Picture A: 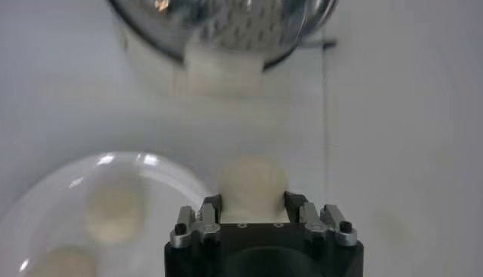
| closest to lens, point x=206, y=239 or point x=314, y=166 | Point x=206, y=239. |
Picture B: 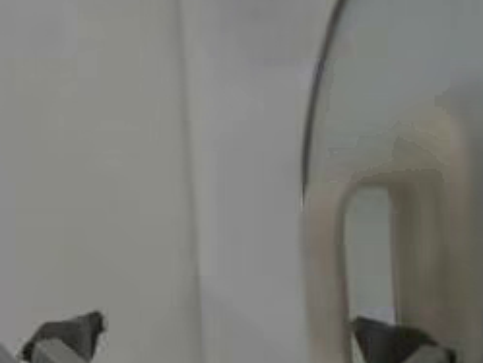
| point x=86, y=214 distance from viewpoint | 534 millimeters. |
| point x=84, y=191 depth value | 532 millimeters. |
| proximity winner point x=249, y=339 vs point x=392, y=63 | Point x=392, y=63. |
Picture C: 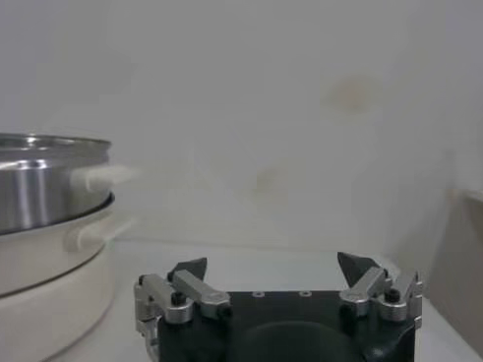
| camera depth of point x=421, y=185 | 632 millimeters. |
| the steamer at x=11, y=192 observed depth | 296 millimeters. |
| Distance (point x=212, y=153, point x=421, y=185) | 427 millimeters. |
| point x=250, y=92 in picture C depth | 639 millimeters. |
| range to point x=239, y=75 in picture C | 637 millimeters. |
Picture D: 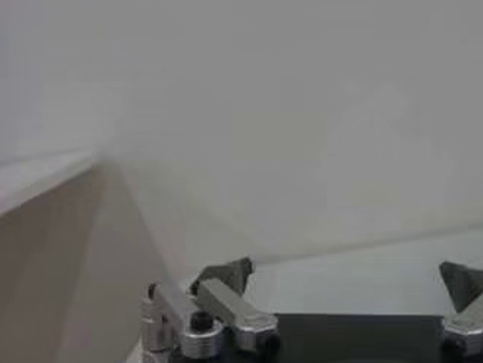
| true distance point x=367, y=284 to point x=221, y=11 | 388 millimeters. |
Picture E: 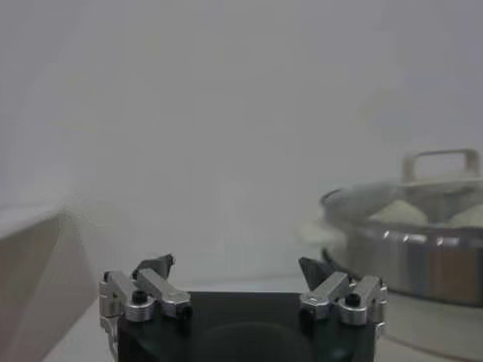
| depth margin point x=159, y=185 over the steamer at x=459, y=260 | 408 millimeters. |
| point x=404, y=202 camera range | 503 millimeters. |
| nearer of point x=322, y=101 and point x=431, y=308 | Point x=431, y=308. |
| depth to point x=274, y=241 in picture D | 693 millimeters. |
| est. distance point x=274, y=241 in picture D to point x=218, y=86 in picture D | 227 millimeters. |
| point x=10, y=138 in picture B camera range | 512 millimeters. |
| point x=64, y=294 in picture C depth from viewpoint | 347 millimeters. |
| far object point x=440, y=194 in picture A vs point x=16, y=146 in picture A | Point x=440, y=194 in picture A. |
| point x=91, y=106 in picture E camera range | 690 millimeters. |
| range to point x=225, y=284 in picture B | 508 millimeters. |
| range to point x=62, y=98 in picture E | 690 millimeters. |
